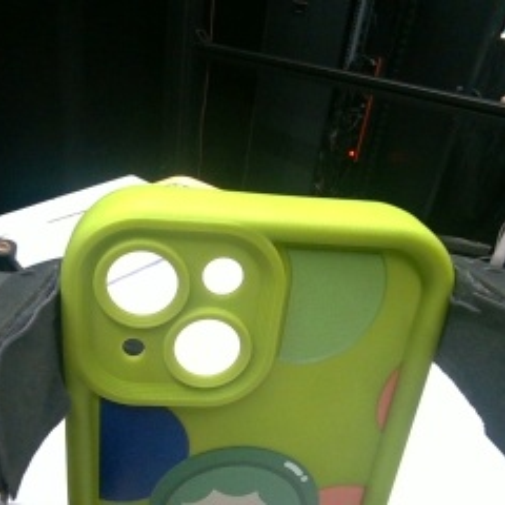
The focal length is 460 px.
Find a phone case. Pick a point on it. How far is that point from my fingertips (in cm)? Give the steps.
Where the fingertips would meet: pixel (249, 279), depth ≈ 11.2 cm
Phone case: pixel (251, 358), depth ≈ 8.6 cm
Ahead = object depth - fingertip depth = 8.6 - 11.2 = -2.6 cm
Right of the fingertips ≈ -0.2 cm
Down from the fingertips ≈ 1.4 cm
Distance = sqrt(ahead^2 + right^2 + down^2) = sqrt((-2.6)^2 + (-0.2)^2 + 1.4^2) = 3.0 cm
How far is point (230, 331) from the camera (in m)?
0.084
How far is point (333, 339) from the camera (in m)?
0.087
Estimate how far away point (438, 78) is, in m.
1.461
